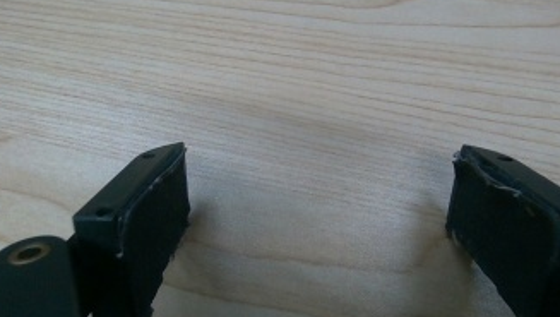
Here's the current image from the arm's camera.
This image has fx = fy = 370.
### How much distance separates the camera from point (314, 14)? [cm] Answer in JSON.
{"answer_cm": 14.2}

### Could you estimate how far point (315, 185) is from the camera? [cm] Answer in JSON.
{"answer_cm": 11.0}

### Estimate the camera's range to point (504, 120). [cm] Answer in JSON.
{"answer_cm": 12.0}

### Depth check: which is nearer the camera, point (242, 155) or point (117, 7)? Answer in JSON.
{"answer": "point (242, 155)"}

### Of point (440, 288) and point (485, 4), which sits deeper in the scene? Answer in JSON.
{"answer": "point (485, 4)"}

